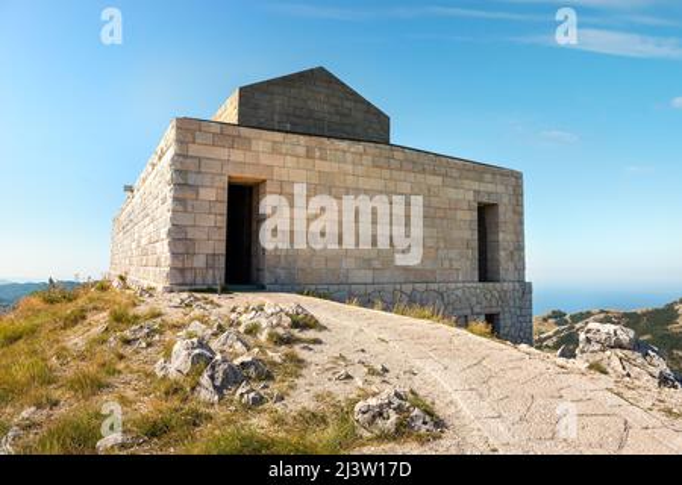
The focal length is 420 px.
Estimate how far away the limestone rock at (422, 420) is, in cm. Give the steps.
Edge pixels: (408, 414), (441, 430)
Physical size: about 30.1 cm
Size in the image = sqrt((441 - 408)^2 + (430 - 414)^2) = 37 px
Distance = focal length * physical size / size in the image = 420 * 30.1 / 37 = 341.7 cm
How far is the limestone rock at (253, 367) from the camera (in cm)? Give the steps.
Edge pixels: (234, 360), (272, 377)
Physical size: about 44.1 cm
Size in the image = sqrt((272 - 234)^2 + (377 - 360)^2) = 42 px
Distance = focal length * physical size / size in the image = 420 * 44.1 / 42 = 441.0 cm
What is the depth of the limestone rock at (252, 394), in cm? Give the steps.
Edge pixels: (238, 387), (265, 402)
Physical size: about 28.8 cm
Size in the image = sqrt((265 - 238)^2 + (402 - 387)^2) = 31 px
Distance = focal length * physical size / size in the image = 420 * 28.8 / 31 = 390.2 cm
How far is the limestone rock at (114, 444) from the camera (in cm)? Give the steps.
Edge pixels: (96, 444), (137, 442)
Physical size: about 32.8 cm
Size in the image = sqrt((137 - 96)^2 + (444 - 442)^2) = 41 px
Distance = focal length * physical size / size in the image = 420 * 32.8 / 41 = 336.0 cm
